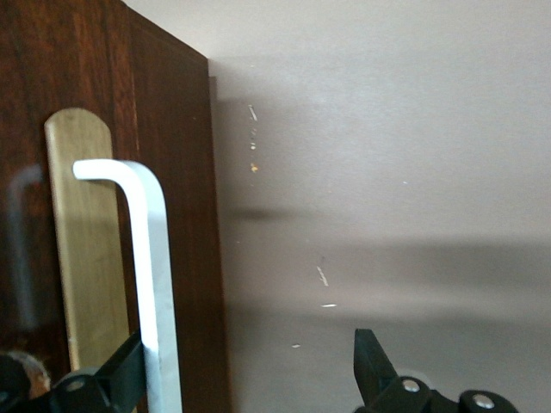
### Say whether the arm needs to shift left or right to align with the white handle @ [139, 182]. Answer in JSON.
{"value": "left"}

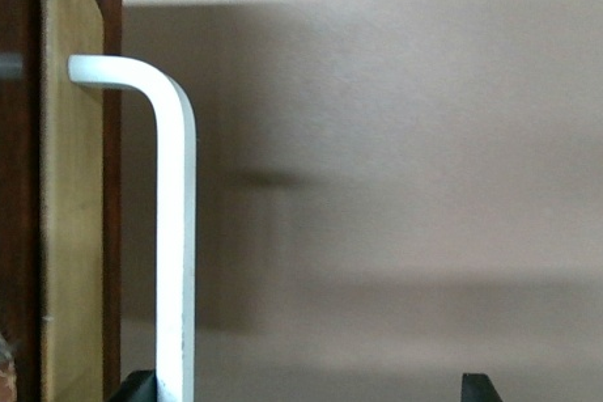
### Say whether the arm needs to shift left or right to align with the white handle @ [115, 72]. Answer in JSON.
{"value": "left"}

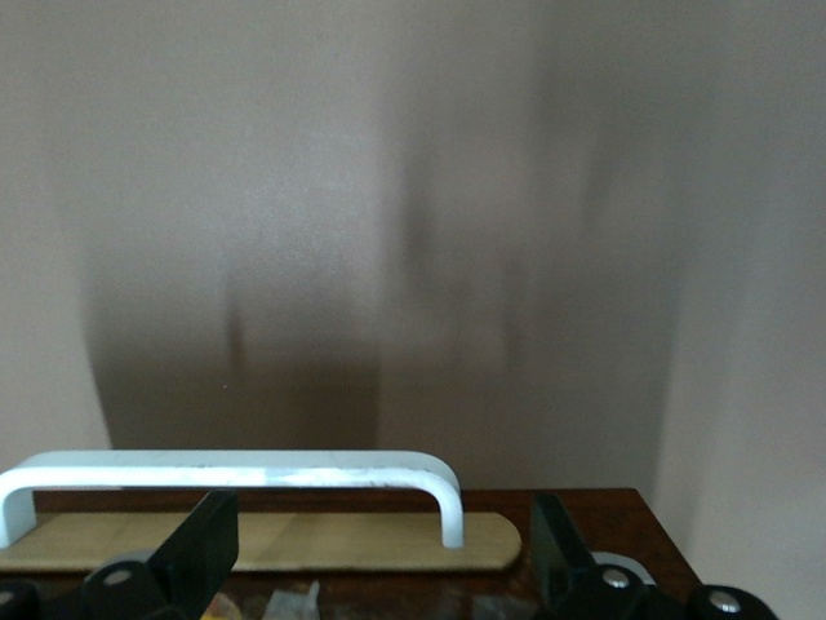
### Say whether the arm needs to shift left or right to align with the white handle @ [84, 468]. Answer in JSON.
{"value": "left"}

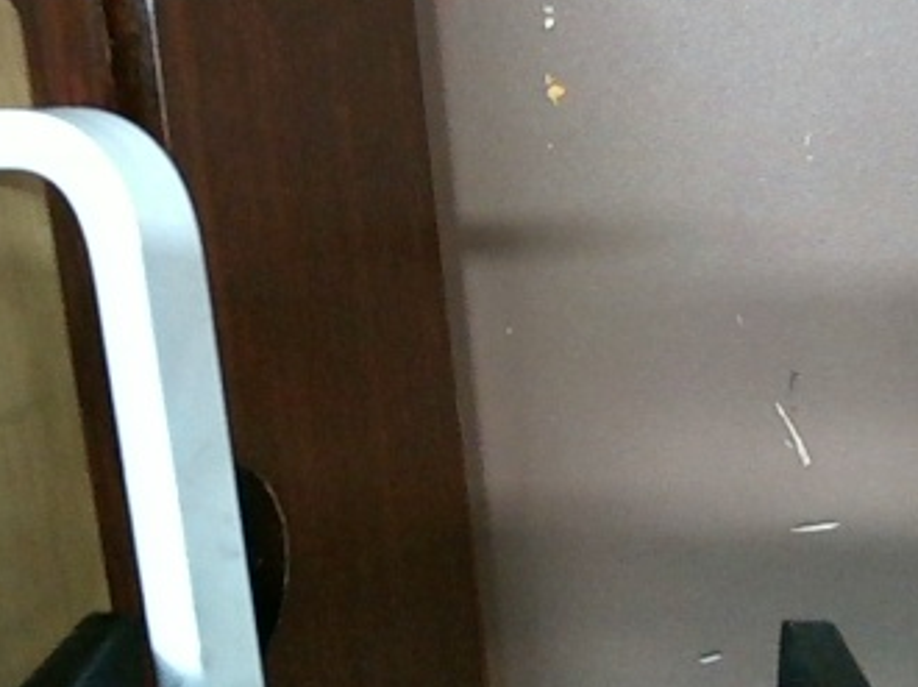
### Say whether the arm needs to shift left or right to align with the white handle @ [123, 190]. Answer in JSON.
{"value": "left"}

